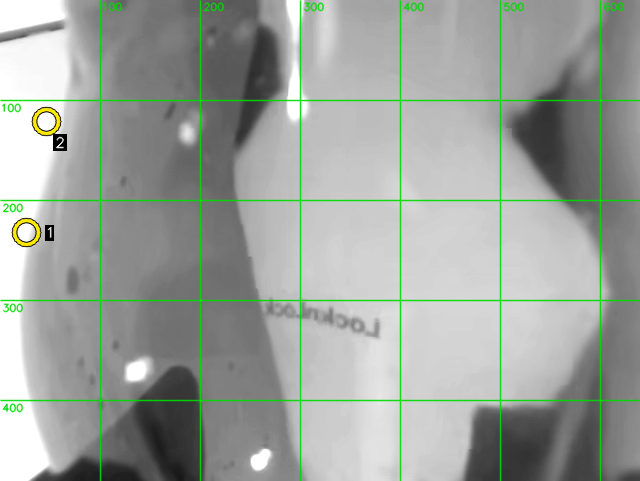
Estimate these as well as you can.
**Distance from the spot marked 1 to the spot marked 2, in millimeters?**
66 mm

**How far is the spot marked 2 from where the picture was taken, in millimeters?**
362 mm

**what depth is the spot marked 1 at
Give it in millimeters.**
355 mm

